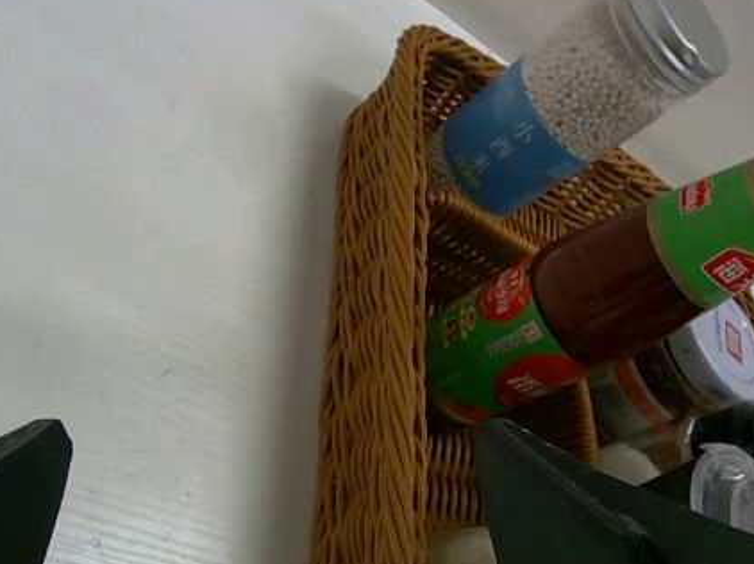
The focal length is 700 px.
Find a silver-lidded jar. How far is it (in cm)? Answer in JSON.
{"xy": [638, 49], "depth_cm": 26.7}
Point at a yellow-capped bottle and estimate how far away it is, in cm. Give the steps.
Location: (603, 293)
Edge pixels: (635, 209), (688, 322)
Span in the image = √((688 - 635)² + (322 - 209)²) = 125 px
True span ≈ 4.2 cm
Distance = focal length × true span / span in the image = 700 × 4.2 / 125 = 23.5 cm
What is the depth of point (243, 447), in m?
0.271
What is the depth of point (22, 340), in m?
0.240
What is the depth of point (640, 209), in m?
0.234
